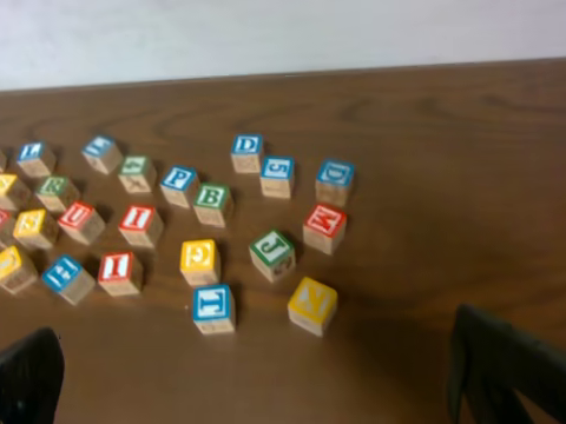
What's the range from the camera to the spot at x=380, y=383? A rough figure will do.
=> I'd estimate 30 cm.
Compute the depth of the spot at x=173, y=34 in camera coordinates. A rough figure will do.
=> Looks like 50 cm.
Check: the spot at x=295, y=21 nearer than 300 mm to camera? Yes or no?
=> No
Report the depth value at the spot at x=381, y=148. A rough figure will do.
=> About 44 cm.
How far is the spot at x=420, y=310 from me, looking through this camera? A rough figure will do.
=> The depth is 33 cm.
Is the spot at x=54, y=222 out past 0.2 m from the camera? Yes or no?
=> Yes
